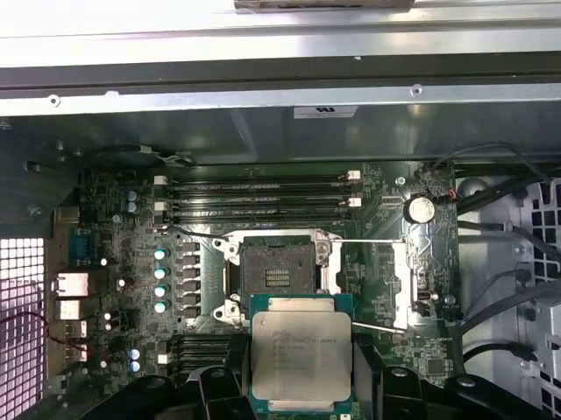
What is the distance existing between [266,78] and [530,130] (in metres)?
0.172

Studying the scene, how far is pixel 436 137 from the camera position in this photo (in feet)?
0.710

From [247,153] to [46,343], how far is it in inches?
7.68

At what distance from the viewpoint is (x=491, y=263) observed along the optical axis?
11.26 inches

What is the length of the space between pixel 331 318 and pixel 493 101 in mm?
107

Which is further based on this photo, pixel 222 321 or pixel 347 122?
pixel 222 321

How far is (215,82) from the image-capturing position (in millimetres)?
132

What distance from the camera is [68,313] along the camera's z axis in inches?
9.85

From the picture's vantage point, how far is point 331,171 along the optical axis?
0.276m

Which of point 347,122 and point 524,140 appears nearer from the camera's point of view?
point 347,122

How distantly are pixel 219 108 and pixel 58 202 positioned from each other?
0.162 m

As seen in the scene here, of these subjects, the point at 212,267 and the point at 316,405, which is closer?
the point at 316,405

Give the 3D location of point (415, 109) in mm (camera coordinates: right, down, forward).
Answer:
(65, -50, 165)

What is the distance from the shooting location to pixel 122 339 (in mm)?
276

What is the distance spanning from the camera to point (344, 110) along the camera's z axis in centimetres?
16.8

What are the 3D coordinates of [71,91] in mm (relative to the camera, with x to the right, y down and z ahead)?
(-80, -47, 133)

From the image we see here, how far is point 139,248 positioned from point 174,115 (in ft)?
0.466

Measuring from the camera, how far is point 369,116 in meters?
0.177

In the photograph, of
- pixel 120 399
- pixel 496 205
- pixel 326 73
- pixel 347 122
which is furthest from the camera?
pixel 496 205

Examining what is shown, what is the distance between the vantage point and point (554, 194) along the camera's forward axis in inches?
10.03

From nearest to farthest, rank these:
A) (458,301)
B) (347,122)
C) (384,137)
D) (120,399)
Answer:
(120,399) < (347,122) < (384,137) < (458,301)

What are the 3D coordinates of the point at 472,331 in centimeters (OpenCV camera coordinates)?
(16.0, 9.7, 28.3)

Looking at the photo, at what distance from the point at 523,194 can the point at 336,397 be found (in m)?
0.244
